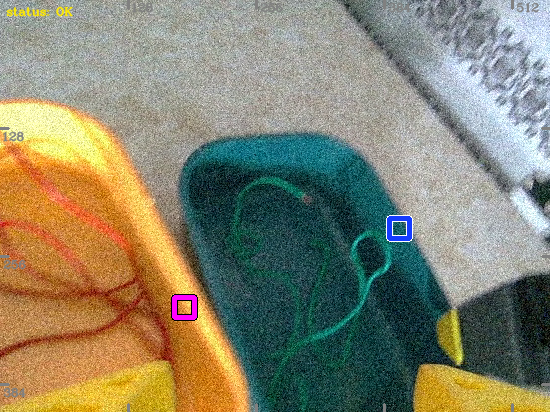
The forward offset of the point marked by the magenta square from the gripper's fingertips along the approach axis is 5 inches.
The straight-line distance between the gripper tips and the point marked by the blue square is 9 inches.
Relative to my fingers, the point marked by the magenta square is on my left.
